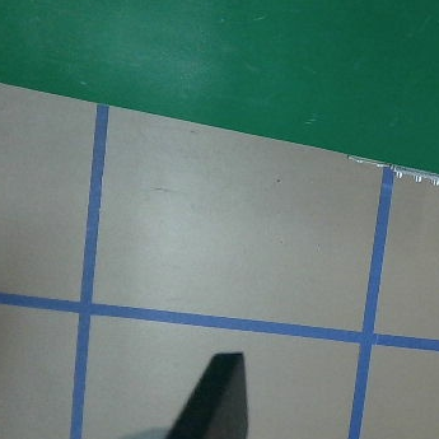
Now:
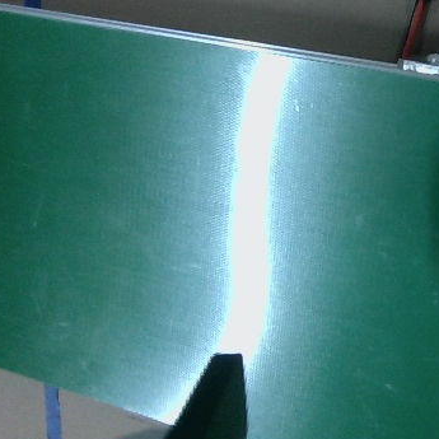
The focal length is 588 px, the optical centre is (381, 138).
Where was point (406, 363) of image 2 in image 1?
[363, 87]
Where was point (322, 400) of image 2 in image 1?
[319, 110]
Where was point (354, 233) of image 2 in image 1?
[341, 23]
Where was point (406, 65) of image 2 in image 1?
out of view
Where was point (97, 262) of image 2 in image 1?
[194, 41]
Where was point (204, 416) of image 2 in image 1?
on the gripper
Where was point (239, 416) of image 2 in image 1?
on the gripper
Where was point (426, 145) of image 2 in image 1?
out of view
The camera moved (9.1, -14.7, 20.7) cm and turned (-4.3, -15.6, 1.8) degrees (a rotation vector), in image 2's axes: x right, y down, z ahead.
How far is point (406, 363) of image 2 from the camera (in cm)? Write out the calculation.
In image 1: (363, 87)
Lens distortion: small
Without the rotation = (363, 87) rotated by (4.3, 15.6, -1.8) degrees = (524, 38)
Disparity in y = 38 - 363 = -325 px
Pixels from centre = 38 - 138 = -100 px
Depth = (focal length * move down - pixels from centre * move ahead) / disparity = (588 * (-14.7) - (-100) * 20.7) / (-325) = (-8643.6 - (-2070)) / (-325) = -6573.6 / (-325) = 20.2 cm
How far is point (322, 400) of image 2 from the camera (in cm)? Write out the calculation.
In image 1: (319, 110)
Lens distortion: small
Without the rotation = (319, 110) rotated by (4.3, 15.6, -1.8) degrees = (479, 64)
Disparity in y = 64 - 400 = -336 px
Pixels from centre = 64 - 138 = -74 px
Depth = (focal length * move down - pixels from centre * move ahead) / disparity = (588 * (-14.7) - (-74) * 20.7) / (-336) = (-8643.6 - (-1531.8)) / (-336) = -7111.8 / (-336) = 21.2 cm
